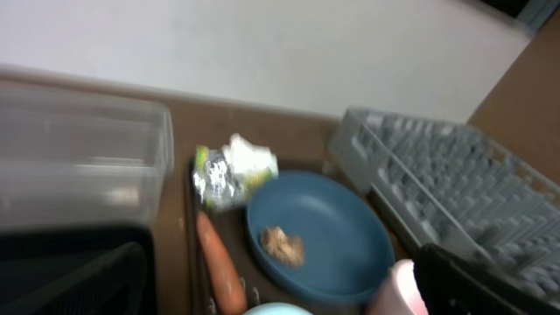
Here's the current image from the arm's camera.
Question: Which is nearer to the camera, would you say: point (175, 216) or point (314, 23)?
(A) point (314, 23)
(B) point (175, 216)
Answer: (B)

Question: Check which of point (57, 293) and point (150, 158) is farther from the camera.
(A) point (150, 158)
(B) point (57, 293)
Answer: (A)

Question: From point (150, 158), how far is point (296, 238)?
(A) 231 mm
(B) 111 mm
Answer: (A)

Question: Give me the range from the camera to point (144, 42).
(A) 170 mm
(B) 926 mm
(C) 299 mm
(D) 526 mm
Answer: (D)

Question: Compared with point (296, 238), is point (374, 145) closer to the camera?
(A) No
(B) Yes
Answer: (A)

